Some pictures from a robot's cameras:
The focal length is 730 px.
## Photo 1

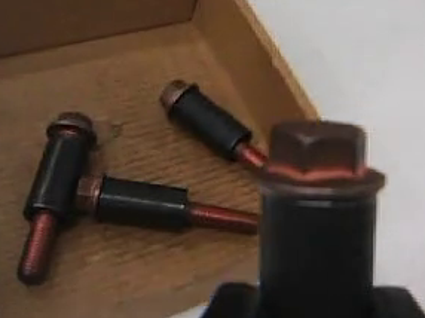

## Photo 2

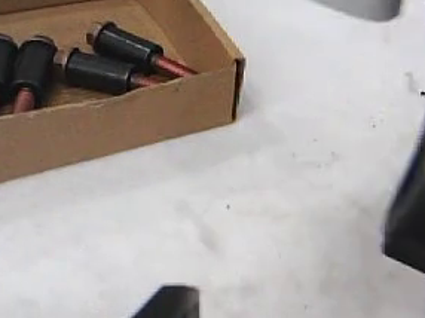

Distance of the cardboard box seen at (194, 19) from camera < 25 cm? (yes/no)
No.
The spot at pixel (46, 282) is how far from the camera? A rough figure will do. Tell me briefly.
Estimated at 31 cm.
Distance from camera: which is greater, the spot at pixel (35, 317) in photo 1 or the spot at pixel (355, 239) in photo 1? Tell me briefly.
Probably the spot at pixel (35, 317) in photo 1.
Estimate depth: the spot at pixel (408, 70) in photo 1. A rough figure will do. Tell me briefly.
Around 37 cm.
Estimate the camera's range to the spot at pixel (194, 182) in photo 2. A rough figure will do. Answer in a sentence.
I'd say 36 cm.
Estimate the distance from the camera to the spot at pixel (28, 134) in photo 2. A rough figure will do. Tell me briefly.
Depth: 35 cm.
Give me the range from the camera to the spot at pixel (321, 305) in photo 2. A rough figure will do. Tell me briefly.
Close to 30 cm.
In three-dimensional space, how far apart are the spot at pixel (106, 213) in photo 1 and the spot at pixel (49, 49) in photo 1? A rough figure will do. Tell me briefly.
About 10 cm apart.
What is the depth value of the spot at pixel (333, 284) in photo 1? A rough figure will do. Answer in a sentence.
The camera is 10 cm from the spot at pixel (333, 284) in photo 1.
